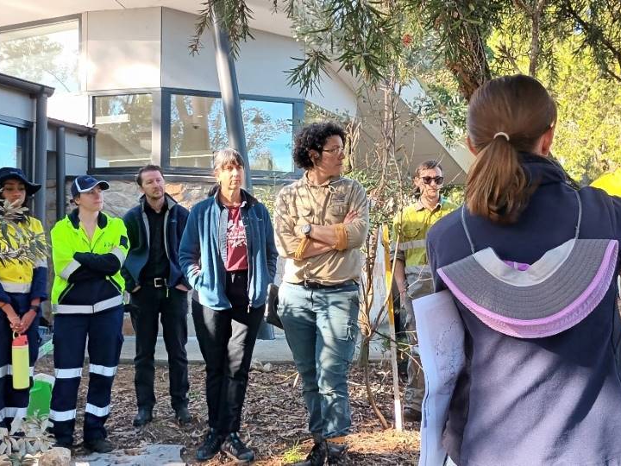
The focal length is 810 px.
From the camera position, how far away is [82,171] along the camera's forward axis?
486 inches

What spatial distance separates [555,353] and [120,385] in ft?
21.6

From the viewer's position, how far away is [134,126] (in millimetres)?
12378

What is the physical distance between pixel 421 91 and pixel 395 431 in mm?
4075

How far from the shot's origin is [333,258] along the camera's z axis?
4.88 metres

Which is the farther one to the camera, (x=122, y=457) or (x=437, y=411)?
(x=122, y=457)

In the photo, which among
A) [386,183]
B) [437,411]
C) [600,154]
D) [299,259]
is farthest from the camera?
[600,154]

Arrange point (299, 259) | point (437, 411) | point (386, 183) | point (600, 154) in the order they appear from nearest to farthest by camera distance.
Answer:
point (437, 411) < point (299, 259) < point (386, 183) < point (600, 154)

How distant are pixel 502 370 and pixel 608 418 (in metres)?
0.27

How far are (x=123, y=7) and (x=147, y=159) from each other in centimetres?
230

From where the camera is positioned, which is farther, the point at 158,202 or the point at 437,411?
the point at 158,202

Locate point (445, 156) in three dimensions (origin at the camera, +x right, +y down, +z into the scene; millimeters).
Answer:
(2703, -1530, 16255)

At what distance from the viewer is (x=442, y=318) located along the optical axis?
2.06 metres

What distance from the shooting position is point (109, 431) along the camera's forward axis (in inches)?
246

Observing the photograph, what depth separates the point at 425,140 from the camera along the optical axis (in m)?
15.4

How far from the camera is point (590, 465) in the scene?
1.94 meters

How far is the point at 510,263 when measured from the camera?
199 centimetres

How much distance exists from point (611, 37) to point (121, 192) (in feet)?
30.9

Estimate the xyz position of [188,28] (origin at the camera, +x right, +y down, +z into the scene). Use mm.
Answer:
(-1863, -3127, 12353)

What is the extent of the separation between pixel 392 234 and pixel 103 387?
2.51 metres

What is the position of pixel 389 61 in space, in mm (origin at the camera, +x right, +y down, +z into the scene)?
(268, -581, 2754)

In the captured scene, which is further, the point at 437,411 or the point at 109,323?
the point at 109,323

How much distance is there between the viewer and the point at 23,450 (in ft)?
8.93
